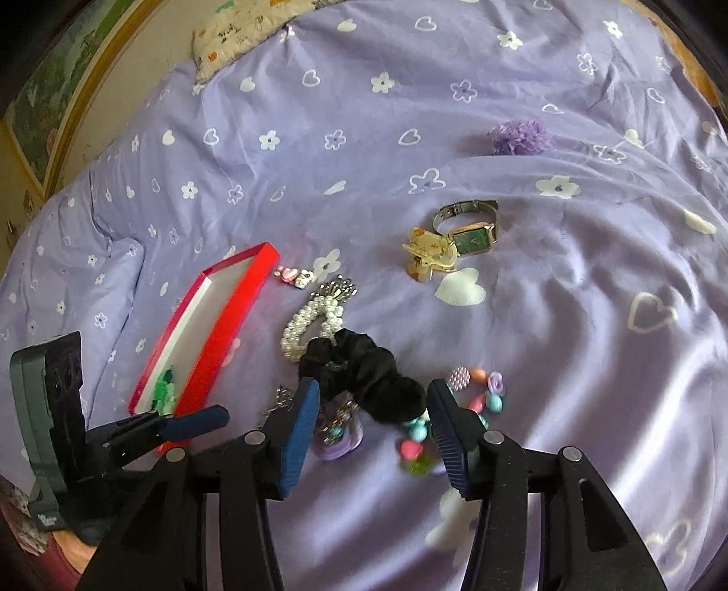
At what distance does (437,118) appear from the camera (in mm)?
355

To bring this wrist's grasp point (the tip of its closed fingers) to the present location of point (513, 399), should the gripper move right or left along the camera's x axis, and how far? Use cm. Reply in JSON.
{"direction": "right", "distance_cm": 7.3}

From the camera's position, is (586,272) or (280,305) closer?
(586,272)

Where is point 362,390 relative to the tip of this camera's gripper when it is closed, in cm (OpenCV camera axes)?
(-0.5, 0.5, 1.4)

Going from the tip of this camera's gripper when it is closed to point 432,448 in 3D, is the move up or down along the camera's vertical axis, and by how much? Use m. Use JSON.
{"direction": "down", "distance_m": 0.034}

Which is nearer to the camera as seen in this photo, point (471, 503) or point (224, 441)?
point (471, 503)

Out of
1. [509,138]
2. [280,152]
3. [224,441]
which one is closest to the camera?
[224,441]

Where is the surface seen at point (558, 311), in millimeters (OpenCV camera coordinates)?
(113, 0, 142)

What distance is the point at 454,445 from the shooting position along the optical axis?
79mm

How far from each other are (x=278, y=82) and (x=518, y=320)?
1.922ft

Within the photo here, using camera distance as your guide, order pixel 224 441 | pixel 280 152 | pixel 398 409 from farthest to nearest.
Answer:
pixel 280 152
pixel 224 441
pixel 398 409

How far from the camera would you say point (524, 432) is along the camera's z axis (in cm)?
10.8

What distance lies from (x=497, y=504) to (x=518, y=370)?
0.325ft

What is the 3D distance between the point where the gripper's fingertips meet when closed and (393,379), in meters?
0.02

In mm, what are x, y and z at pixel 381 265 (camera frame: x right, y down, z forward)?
(10, -40, 241)

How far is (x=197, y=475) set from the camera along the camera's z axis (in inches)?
2.41

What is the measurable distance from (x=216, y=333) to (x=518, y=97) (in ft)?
1.79

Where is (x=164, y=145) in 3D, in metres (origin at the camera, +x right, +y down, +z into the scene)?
(-0.486, -0.393, 0.438)

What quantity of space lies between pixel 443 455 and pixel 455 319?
4.19 inches

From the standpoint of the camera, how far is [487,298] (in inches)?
6.92

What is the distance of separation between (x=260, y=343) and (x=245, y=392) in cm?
5.3

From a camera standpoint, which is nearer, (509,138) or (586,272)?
(586,272)

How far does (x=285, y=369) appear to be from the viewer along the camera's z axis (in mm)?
221

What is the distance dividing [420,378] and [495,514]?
117 millimetres

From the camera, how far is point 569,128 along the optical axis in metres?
0.25

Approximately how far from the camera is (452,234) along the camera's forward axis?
20.0 centimetres

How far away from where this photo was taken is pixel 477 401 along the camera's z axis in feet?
0.43
